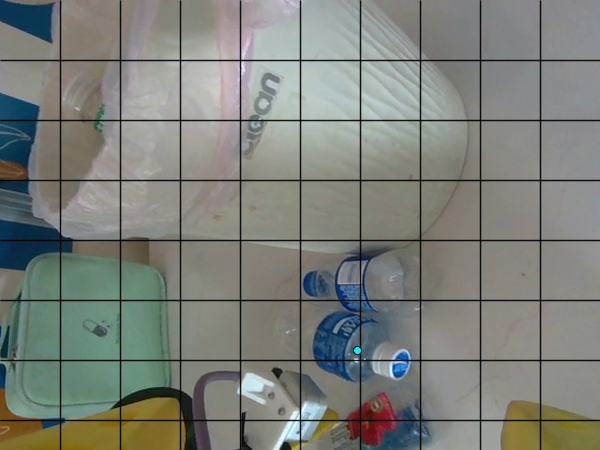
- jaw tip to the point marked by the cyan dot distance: 31.6 centimeters
